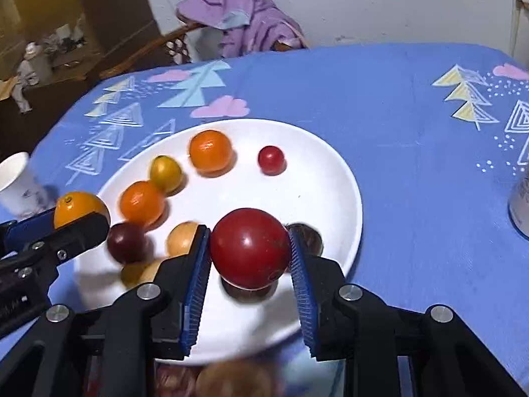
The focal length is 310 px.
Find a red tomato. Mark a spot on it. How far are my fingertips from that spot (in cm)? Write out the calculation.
Where the fingertips would meet: pixel (253, 241), depth ≈ 12.9 cm
Red tomato: pixel (249, 254), depth ≈ 10.8 cm
Ahead = object depth − fingertip depth = 10.8 − 12.9 = -2.1 cm
Right of the fingertips ≈ -0.2 cm
Down from the fingertips ≈ -0.1 cm
Total distance = √(ahead² + right² + down²) = √((-2.1)² + (-0.2)² + (-0.1)²) = 2.1 cm
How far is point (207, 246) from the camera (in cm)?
11.3
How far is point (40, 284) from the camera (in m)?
0.10
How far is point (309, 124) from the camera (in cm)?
36.5
